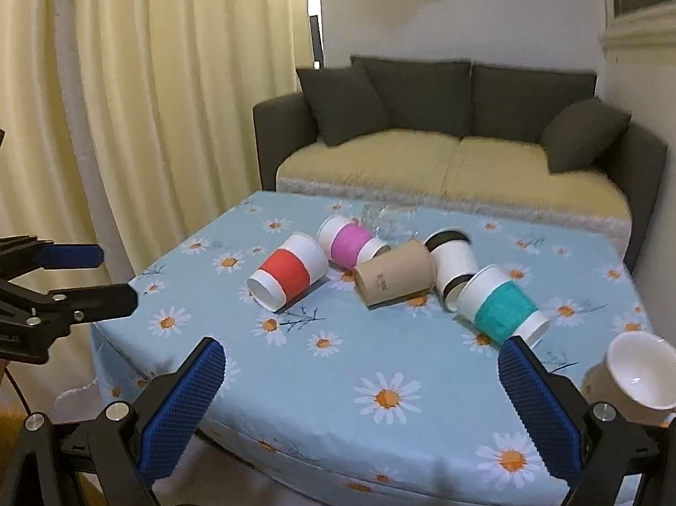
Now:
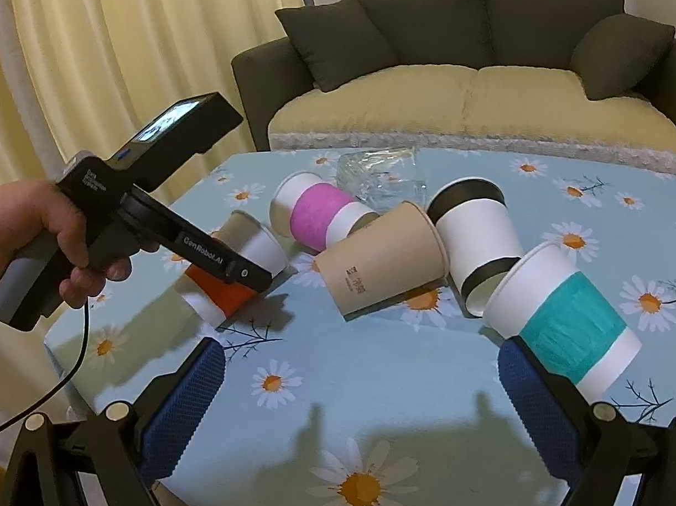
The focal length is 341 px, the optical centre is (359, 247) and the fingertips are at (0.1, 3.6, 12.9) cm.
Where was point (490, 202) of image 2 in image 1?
[462, 243]
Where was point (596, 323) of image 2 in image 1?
[519, 305]
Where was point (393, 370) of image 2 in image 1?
[401, 337]
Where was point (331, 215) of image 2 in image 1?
[361, 244]
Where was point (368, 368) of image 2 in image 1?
[386, 335]
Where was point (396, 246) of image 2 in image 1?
[406, 264]
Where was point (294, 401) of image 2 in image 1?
[339, 353]
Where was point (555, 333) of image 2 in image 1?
[497, 309]
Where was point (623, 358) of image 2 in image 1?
[534, 324]
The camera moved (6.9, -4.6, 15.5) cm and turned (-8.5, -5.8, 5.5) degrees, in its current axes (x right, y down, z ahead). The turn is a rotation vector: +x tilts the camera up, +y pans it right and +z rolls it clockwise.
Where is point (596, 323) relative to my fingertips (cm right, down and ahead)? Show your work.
Same point in image 1: (519, 305)
Lens distortion: too large to triangulate
Depth by eye ≈ 15.0 cm
Right of the camera ≈ 13.0 cm
Down from the camera ≈ 4.2 cm
Offset = (right, down, depth) - fingertips = (13.0, 4.2, 15.0) - (0.1, 3.6, 12.9) = (12.9, 0.6, 2.1) cm
Between the fingers? no
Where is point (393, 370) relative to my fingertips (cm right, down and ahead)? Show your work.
Same point in image 1: (401, 337)
Lens distortion: small
With the camera's turn undone = (401, 337) rotated by (8.5, 5.8, -5.5) degrees = (441, 280)
Shift in y = 280 - 370 = -90 px
Pixels from centre = 280 - 247 = 33 px
Depth = (focal length · move down - pixels from centre · move ahead) / shift = (341 · (-4.6) - 33 · 15.5) / (-90) = (-1568.6 - 511.5) / (-90) = -2080.1 / (-90) = 23.1 cm
Right of the camera ≈ 2.5 cm
Down from the camera ≈ 8.8 cm
Offset = (right, down, depth) - fingertips = (2.5, 8.8, 23.1) - (0.1, 3.6, 12.9) = (2.4, 5.2, 10.2) cm
Between the fingers? no
